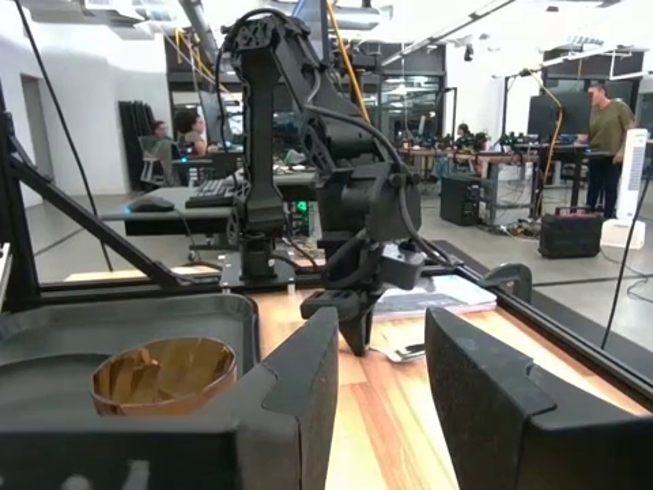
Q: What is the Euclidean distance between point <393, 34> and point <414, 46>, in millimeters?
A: Approximately 296 millimeters
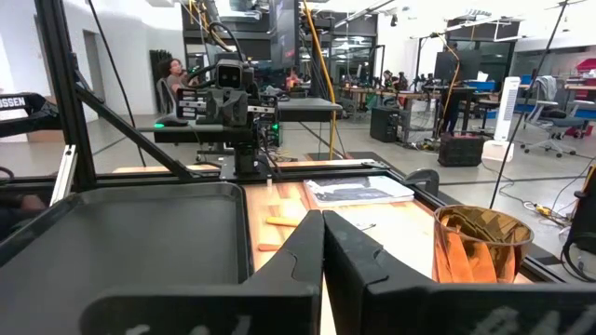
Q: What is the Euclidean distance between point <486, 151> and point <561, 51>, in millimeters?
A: Approximately 2757 millimeters
